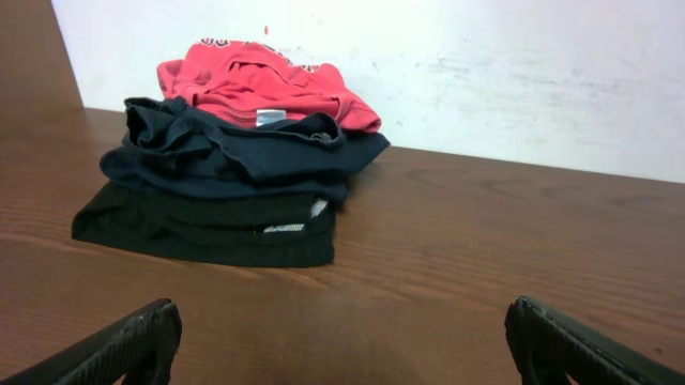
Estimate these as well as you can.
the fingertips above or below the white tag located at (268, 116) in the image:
Below.
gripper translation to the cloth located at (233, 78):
Left: 13.3cm, up: 1.3cm, forward: 35.9cm.
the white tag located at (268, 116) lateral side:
Left.
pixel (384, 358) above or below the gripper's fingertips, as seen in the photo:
Below.
